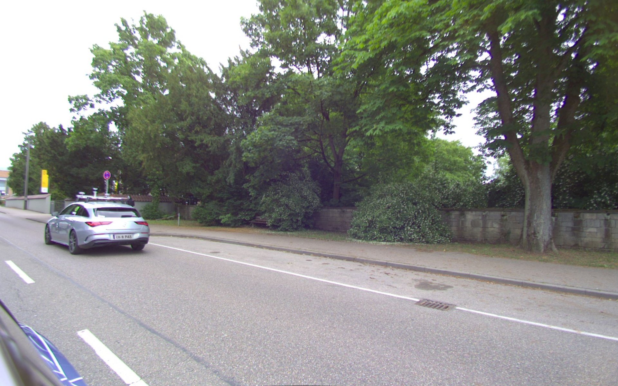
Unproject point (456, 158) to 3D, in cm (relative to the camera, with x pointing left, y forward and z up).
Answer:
(-2601, 5494, 561)

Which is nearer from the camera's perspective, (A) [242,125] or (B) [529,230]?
(B) [529,230]

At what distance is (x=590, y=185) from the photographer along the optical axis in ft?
36.7

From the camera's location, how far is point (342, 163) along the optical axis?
61.9 ft

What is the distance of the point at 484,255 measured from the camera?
962 cm

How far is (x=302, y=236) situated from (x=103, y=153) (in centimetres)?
2053

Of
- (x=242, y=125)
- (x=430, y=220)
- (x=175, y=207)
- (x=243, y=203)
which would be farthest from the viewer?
(x=175, y=207)

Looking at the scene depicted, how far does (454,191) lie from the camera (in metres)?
13.3

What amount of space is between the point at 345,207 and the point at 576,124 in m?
9.78

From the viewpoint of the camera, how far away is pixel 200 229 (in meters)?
18.0

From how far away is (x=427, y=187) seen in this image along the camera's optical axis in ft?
49.4

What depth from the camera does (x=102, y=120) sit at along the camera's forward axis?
75.9ft

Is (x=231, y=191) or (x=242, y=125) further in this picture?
(x=231, y=191)

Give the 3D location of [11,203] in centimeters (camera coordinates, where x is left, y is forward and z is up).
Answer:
(4836, 5307, -192)

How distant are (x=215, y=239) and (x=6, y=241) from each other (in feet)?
23.0

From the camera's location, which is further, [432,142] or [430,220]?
[432,142]

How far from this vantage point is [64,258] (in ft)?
26.2

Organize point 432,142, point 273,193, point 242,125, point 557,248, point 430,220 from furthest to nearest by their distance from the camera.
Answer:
point 432,142
point 242,125
point 273,193
point 430,220
point 557,248

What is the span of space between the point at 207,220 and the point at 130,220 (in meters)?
11.6

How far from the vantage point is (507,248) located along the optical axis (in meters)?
10.7

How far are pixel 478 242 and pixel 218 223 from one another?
14.5 meters

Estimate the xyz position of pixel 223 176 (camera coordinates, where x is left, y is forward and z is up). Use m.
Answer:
(4.70, 18.79, 0.91)

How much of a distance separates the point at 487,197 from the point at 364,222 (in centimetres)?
531
